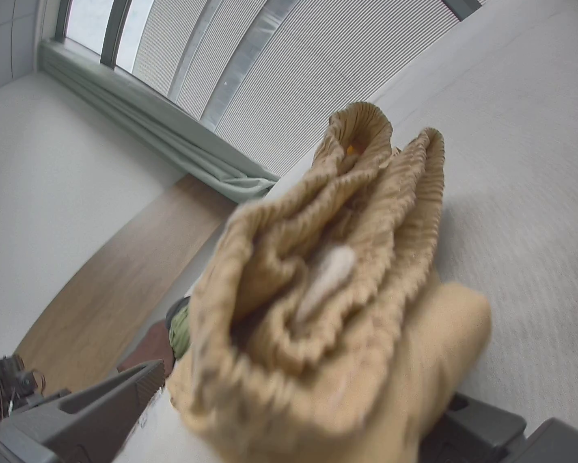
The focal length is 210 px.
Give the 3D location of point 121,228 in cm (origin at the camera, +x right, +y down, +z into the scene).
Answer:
(-83.4, -3.7, 86.2)

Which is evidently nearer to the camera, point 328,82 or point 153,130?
point 328,82

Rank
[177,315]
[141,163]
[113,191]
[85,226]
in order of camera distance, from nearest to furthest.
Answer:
[177,315] → [85,226] → [113,191] → [141,163]

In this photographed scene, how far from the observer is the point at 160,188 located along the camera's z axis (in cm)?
113.1

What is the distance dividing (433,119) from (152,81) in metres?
1.588

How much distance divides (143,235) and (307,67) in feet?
3.716

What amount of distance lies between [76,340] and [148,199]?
0.826 m

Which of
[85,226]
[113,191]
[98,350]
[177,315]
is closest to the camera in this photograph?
[177,315]

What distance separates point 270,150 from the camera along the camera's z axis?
1.147 m

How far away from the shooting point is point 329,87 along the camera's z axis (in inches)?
34.93

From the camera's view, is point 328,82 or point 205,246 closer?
point 328,82

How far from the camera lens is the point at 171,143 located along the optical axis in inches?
43.30

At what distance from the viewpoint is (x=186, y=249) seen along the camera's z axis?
3.360ft

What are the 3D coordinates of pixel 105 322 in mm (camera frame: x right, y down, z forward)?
(-752, 359, 617)

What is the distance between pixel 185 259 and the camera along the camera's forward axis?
0.995 metres

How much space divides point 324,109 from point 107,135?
1.373 metres

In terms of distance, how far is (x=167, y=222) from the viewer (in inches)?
40.47

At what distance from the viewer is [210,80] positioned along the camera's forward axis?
3.229 ft

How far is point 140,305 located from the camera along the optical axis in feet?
2.442

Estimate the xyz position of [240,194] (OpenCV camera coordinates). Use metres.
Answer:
(-0.276, -0.218, 1.207)

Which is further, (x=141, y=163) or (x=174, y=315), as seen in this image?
(x=141, y=163)

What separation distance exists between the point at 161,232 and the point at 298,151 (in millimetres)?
845

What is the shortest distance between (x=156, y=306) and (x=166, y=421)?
773 mm
